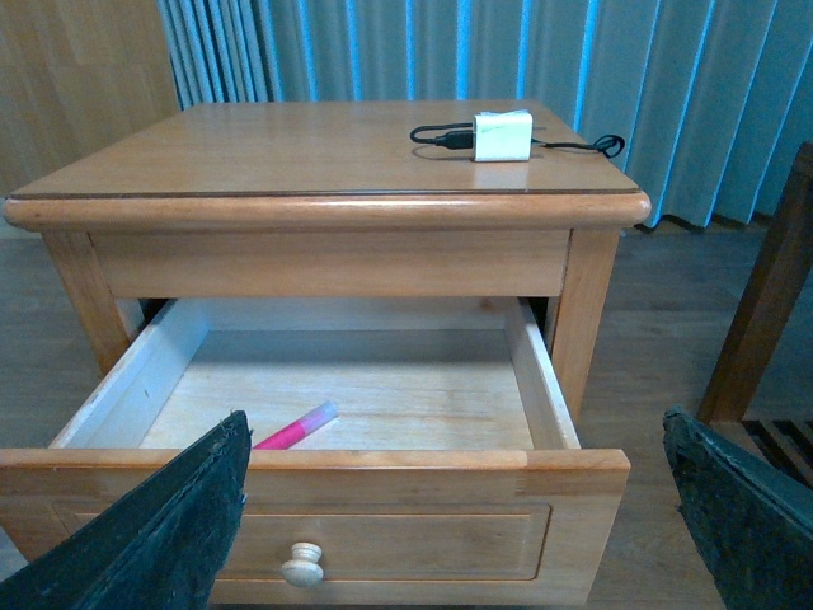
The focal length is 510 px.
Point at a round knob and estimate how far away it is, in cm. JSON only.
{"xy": [302, 572], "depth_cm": 29.6}
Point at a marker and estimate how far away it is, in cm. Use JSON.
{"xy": [283, 439], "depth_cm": 42.9}
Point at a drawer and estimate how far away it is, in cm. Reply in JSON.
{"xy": [450, 488], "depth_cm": 28.1}
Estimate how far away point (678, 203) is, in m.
1.666
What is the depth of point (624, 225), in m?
0.373
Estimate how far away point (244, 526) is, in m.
0.304
